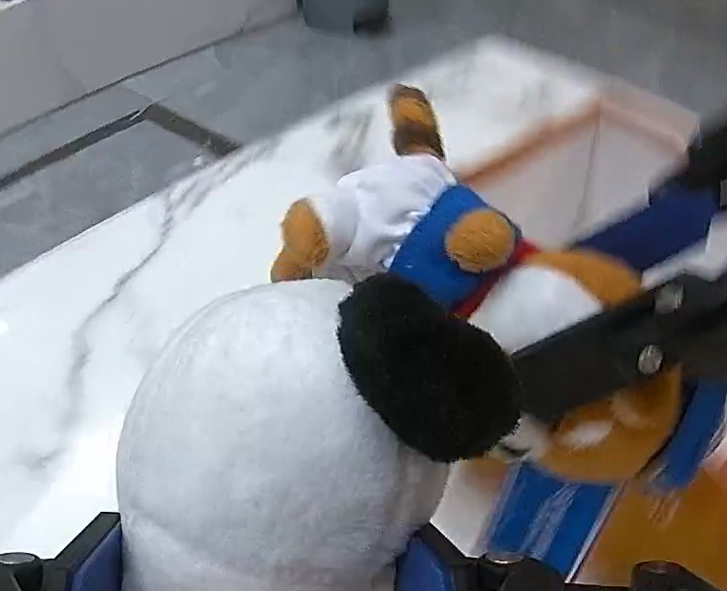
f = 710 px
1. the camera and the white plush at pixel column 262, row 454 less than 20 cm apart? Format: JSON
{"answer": true}
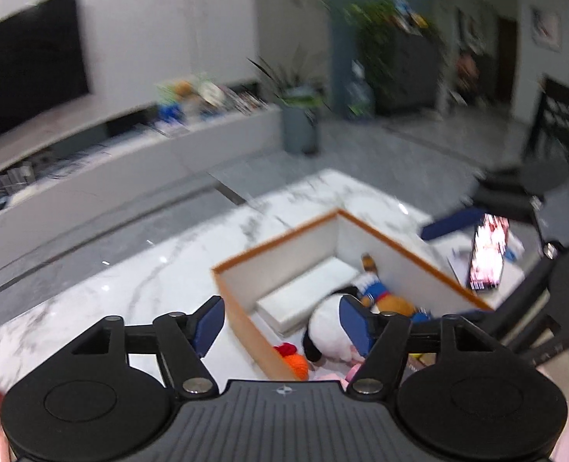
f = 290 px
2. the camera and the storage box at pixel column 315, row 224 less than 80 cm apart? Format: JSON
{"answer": true}
